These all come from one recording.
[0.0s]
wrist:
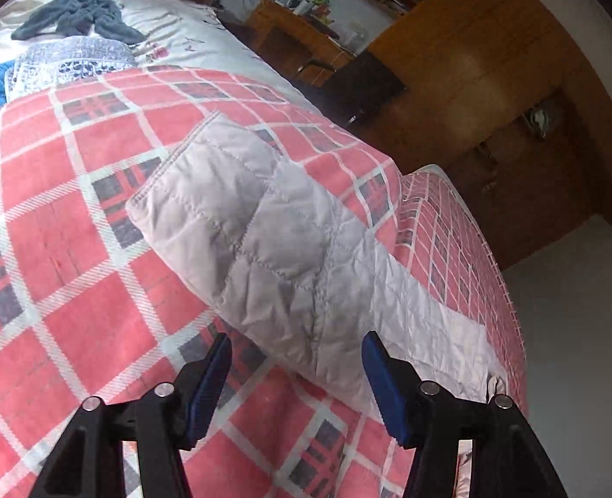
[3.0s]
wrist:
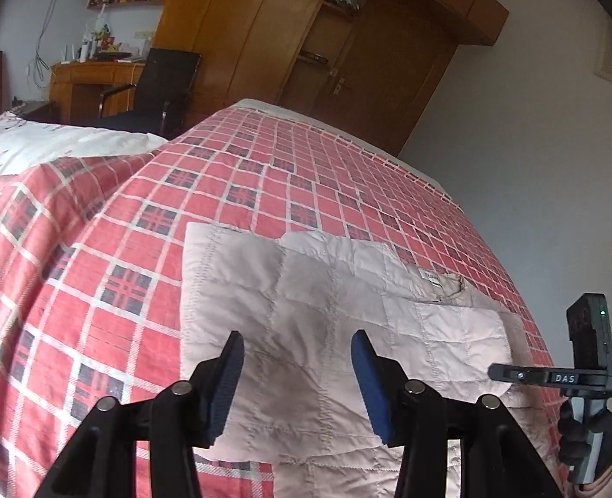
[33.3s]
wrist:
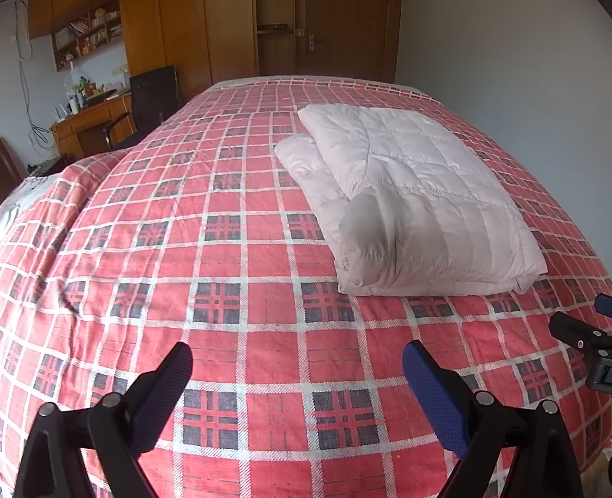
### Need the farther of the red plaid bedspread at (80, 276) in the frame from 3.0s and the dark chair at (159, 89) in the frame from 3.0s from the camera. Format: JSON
{"estimate": "dark chair"}

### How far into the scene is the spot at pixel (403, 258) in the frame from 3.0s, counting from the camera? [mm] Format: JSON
{"estimate_mm": 440}

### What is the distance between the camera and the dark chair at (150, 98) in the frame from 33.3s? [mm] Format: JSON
{"estimate_mm": 1651}

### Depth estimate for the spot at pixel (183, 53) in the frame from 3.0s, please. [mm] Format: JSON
{"estimate_mm": 1382}

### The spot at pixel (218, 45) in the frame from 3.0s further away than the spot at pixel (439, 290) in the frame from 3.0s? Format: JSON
{"estimate": true}

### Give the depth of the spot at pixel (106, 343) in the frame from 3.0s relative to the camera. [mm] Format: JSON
{"estimate_mm": 155}

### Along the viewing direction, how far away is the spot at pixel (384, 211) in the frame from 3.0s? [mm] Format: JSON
{"estimate_mm": 553}

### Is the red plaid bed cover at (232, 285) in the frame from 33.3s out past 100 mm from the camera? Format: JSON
{"estimate": true}

